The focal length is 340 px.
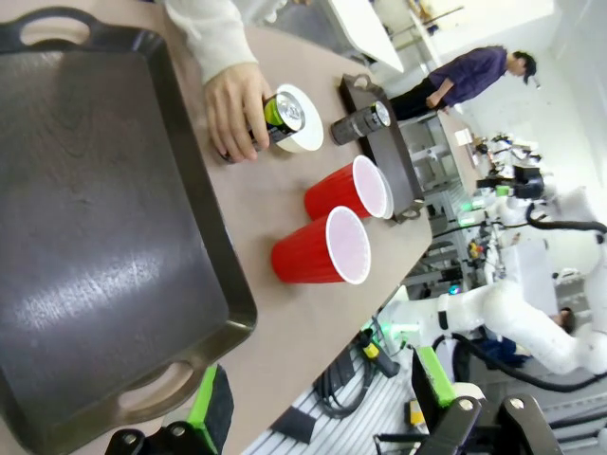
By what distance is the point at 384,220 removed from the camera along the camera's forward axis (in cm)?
82.9

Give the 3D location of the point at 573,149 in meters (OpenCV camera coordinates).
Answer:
(4.046, -1.250, 3.740)

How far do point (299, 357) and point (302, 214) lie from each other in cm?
22.5

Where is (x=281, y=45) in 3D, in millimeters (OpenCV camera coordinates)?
(-29, -381, 622)

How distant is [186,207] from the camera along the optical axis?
387 mm

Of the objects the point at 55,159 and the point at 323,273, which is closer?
the point at 55,159

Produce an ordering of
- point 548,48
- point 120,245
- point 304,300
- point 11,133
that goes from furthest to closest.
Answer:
point 548,48
point 304,300
point 120,245
point 11,133

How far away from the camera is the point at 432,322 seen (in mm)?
1021

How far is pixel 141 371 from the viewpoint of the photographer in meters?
0.297

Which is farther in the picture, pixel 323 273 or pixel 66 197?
pixel 323 273

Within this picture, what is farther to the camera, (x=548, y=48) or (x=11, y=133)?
(x=548, y=48)

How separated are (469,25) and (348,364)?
170.42 inches

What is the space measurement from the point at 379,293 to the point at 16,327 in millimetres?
659

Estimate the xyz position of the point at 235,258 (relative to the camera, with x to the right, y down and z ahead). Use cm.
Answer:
(-6.9, 2.7, 38.9)

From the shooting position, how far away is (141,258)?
1.074 feet

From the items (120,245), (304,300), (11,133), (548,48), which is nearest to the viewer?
(11,133)

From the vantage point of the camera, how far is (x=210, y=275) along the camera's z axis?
0.395 m

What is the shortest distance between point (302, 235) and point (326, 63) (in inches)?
21.28

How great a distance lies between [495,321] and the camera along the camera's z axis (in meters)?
0.846

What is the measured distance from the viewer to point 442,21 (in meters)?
3.444

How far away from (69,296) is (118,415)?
0.118m

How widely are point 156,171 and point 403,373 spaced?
1.026 meters

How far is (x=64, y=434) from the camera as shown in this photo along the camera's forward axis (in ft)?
0.687
